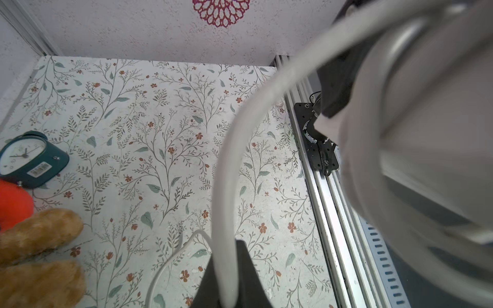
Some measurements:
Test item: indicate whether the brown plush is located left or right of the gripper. left
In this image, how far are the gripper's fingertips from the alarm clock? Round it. about 43 centimeters
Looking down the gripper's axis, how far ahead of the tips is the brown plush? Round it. about 7 centimeters
